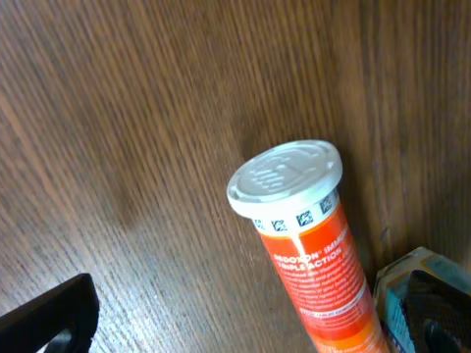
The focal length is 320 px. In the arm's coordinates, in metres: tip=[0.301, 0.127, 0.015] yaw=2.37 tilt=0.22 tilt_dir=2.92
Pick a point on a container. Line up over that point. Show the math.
Container: pixel (283, 194)
Spot straight below the gripper: (238, 242)
Offset right in the image ~ 0.007 m
Offset up in the image ~ 0.031 m
Image right, in the arm's axes = (cos(yaw), sin(yaw)) = (cos(2.37), sin(2.37)) = (-0.717, 0.697)
Image up, in the arm's axes = (-sin(yaw), cos(yaw)) = (-0.697, -0.717)
Move = offset right * image right + offset up * image up = 0.007 * (-0.717, 0.697) + 0.031 * (-0.697, -0.717) = (-0.027, -0.017) m
Goal = tip + move = (0.301, 0.127) + (-0.027, -0.017) = (0.274, 0.110) m
Distance to move = sqrt((-0.027)**2 + (-0.017)**2) = 0.032 m
Lined up already (within 0.02 m)? 0.032 >= 0.02, so no
